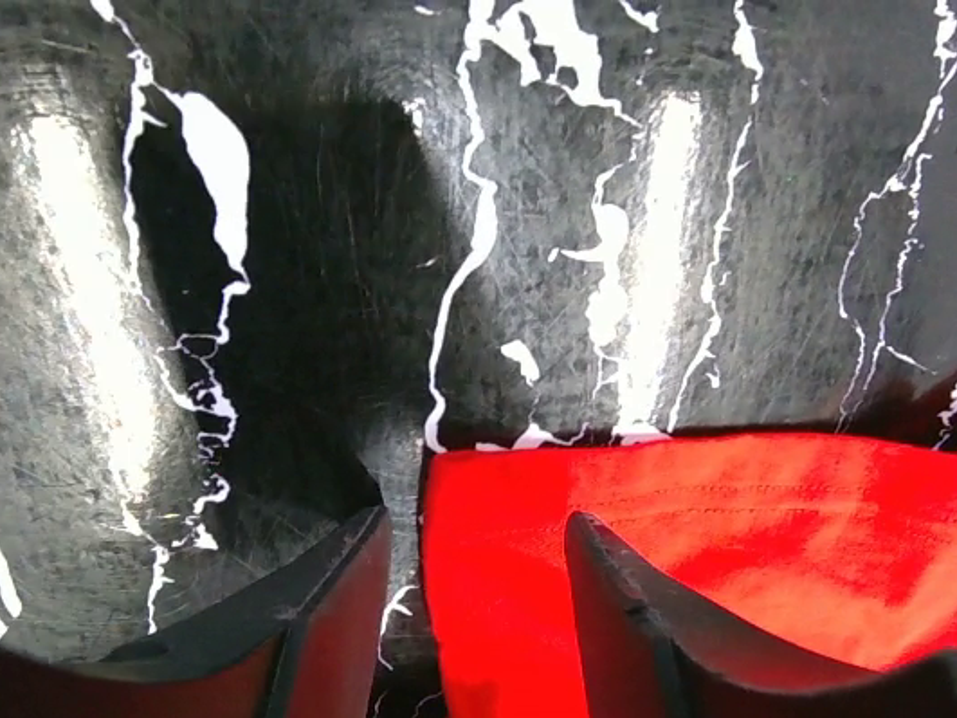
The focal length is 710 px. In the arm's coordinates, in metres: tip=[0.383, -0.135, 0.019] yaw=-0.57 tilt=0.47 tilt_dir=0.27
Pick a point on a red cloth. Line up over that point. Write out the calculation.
Red cloth: pixel (880, 554)
Spot straight below the gripper: (466, 514)
Gap right in the image ≈ 0.106 m
Gap up in the image ≈ -0.023 m
Image right, in the arm's axes = (cos(yaw), sin(yaw)) = (cos(-0.57), sin(-0.57)) = (0.842, -0.540)
Image up, in the arm's axes = (-sin(yaw), cos(yaw)) = (0.540, 0.842)
Move = gap right × image right + gap up × image up = 0.106 × (0.842, -0.540) + (-0.023) × (0.540, 0.842) = (0.077, -0.077) m
Target = tip + move = (0.383, -0.135) + (0.077, -0.077) = (0.460, -0.212) m
Distance to move = √(0.077² + (-0.077)²) = 0.109 m
Already lined up (within 0.02 m)? 0.109 ≥ 0.02, so no
